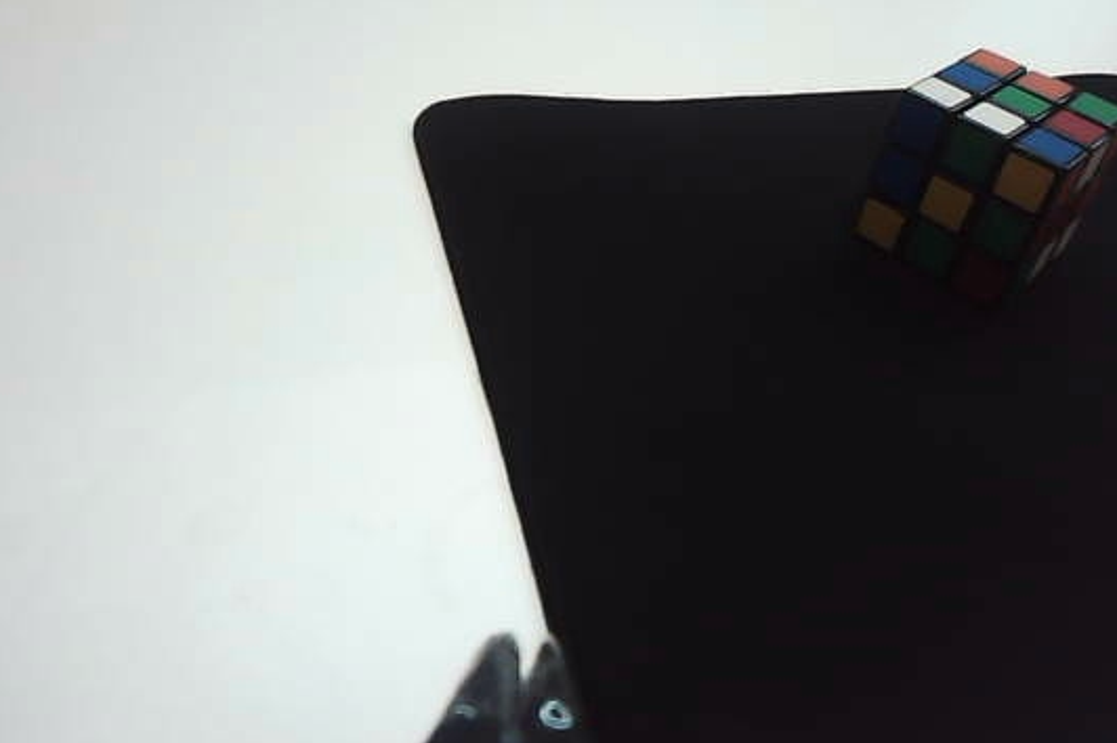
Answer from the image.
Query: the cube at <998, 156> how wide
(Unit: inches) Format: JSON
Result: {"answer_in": 2.9}
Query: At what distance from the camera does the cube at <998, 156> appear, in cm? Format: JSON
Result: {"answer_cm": 29.4}
